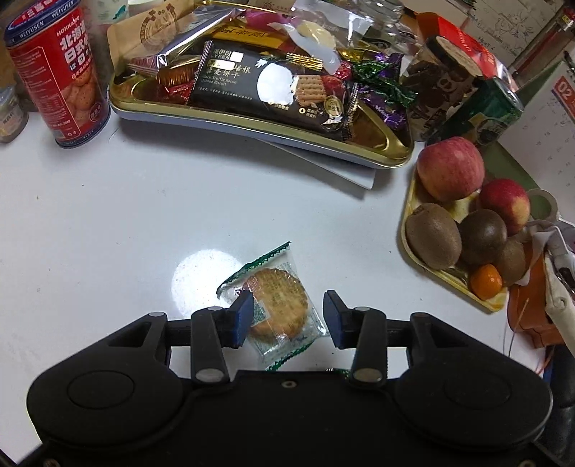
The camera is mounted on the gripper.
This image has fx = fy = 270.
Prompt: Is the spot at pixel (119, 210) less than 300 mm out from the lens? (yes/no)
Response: yes

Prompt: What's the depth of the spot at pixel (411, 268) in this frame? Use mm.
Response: 243

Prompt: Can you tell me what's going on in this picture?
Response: A black gripper is positioned around a round, cookie-like snack in a clear wrapper on a white table, with a red can, a gold tray of packaged snacks and a smaller gold tray of fruit nearby.

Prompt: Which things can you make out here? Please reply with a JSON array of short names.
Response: ["black gripper", "round cookie in a clear wrapper", "gold tray of packaged snacks", "gold tray of fruit", "red can", "white table"]

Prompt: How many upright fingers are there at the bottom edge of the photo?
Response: Two fingers

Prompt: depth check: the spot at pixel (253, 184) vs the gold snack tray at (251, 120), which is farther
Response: spot at pixel (253, 184)

